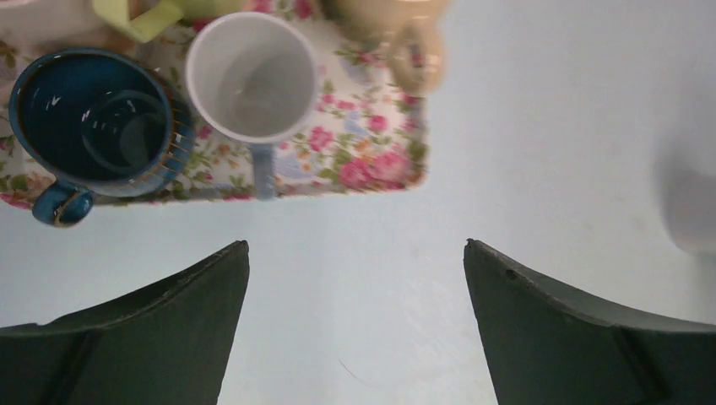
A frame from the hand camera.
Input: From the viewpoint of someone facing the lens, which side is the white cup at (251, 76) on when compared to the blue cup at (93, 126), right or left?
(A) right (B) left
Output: B
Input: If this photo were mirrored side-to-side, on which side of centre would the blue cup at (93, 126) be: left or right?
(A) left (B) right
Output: B
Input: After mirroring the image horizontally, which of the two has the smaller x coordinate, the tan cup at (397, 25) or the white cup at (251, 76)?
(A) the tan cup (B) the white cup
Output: A
